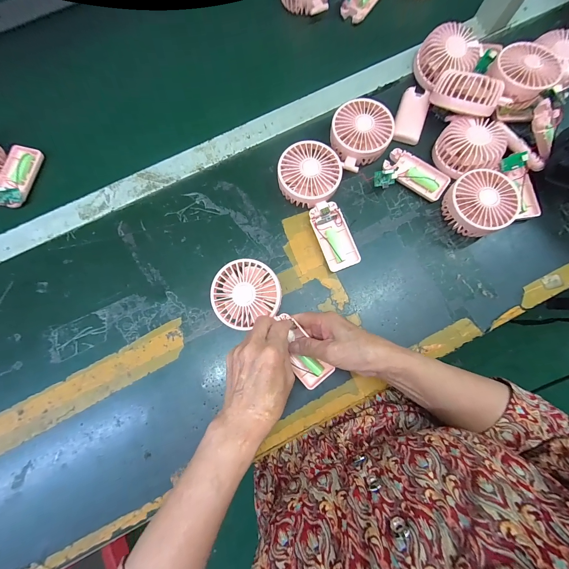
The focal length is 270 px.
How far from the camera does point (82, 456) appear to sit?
34.6 centimetres

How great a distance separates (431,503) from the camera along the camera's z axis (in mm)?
202

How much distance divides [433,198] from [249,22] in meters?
0.466

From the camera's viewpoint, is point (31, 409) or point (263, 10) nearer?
point (31, 409)

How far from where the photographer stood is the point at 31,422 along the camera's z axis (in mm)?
354

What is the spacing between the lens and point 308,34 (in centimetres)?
49.5

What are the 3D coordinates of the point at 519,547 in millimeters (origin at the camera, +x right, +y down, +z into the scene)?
(143, 160, 166)

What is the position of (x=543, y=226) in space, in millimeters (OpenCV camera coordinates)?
(382, -85, 401)

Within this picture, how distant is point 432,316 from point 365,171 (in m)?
0.234

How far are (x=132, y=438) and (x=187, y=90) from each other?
2.010 feet

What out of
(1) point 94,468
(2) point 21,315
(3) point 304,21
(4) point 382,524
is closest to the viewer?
(4) point 382,524

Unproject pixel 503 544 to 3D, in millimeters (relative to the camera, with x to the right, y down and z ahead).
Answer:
(137, 163, 170)

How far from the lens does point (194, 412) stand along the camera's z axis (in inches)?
13.85

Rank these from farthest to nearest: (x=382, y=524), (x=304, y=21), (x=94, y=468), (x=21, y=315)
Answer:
1. (x=304, y=21)
2. (x=21, y=315)
3. (x=94, y=468)
4. (x=382, y=524)

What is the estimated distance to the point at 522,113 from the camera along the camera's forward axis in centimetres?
41.1

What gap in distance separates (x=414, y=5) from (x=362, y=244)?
18.50 inches

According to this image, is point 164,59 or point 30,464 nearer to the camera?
point 30,464

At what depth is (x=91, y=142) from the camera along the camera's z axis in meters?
0.465

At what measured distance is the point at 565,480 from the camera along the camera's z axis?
0.221m

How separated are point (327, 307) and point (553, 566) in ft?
0.892

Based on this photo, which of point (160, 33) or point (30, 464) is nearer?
point (30, 464)

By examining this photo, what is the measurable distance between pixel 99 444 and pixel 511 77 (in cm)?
74.9

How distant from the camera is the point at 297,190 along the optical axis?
0.369 m
